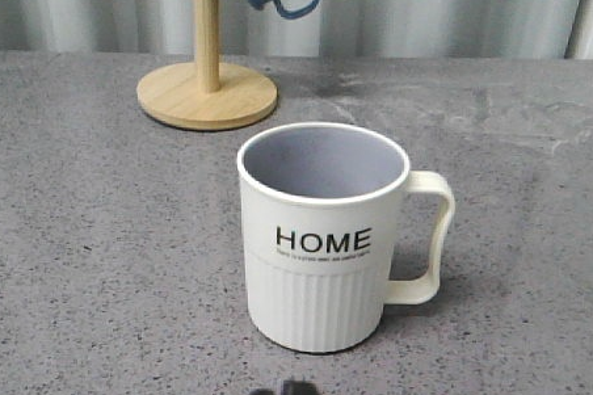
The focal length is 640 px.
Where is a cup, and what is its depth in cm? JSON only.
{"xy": [326, 187], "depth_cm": 34.3}
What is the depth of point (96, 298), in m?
0.360
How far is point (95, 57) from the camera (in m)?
0.670
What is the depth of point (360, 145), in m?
0.327
